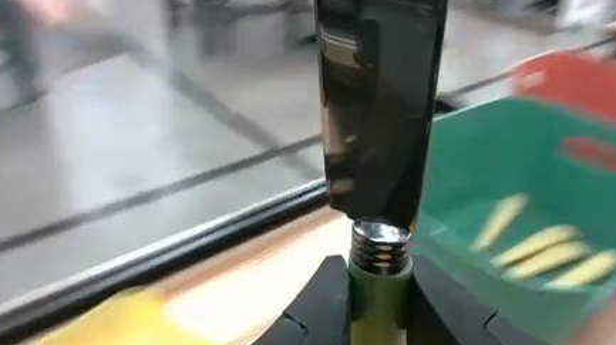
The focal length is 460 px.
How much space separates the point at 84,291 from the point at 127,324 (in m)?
0.092

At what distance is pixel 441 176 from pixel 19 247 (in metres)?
1.727

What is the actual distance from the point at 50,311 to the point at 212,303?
114 mm

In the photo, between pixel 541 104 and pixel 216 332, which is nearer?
pixel 216 332

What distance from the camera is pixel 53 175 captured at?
208.6 centimetres

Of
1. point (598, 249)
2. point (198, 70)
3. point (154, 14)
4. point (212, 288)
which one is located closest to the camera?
point (212, 288)

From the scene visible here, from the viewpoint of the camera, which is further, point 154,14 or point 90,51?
point 154,14

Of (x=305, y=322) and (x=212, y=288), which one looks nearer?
(x=305, y=322)

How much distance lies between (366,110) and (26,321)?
0.340 meters

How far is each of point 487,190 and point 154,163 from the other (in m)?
1.950

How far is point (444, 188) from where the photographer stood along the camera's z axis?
0.449m

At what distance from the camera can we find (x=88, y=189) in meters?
2.013

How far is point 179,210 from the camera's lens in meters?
1.917

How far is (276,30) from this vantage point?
422.7 centimetres

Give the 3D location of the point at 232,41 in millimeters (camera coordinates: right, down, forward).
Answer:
(-612, -1068, 3882)

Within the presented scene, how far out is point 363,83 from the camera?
80 mm

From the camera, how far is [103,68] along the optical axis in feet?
10.512

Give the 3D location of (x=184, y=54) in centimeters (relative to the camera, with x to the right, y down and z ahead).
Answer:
(-92.4, -88.2, 356.6)

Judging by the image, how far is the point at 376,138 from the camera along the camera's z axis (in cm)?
8.3

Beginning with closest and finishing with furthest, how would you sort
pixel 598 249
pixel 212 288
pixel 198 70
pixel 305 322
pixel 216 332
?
pixel 305 322 → pixel 216 332 → pixel 212 288 → pixel 598 249 → pixel 198 70

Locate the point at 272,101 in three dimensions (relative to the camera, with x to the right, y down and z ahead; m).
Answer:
(-0.218, -0.440, 2.924)

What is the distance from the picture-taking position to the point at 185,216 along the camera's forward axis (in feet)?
6.172

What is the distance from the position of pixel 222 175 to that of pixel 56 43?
87.28 inches
